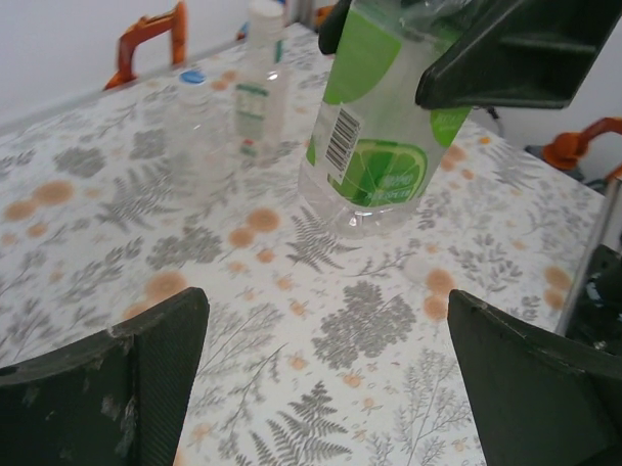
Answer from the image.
Quick one: tapping the labelled bottle at pixel column 378, row 147 to move it farther from the white cap at pixel column 268, row 25. right or left side, as seen in the image?
Options: left | right
-> left
If the robot clears objects from left to right in the image, which does it pick first, the labelled bottle at pixel column 378, row 147 or the white cap at pixel column 268, row 25?
Options: the labelled bottle | the white cap
-> the white cap
Consider two claims. First: the labelled bottle at pixel column 378, row 147 is farther from the lens than the white cap at pixel column 268, row 25. Second: the white cap at pixel column 268, row 25 is farther from the lens than the labelled bottle at pixel column 378, row 147. Which one is correct, the first claim or the second claim?
Options: the second claim | the first claim
-> the second claim
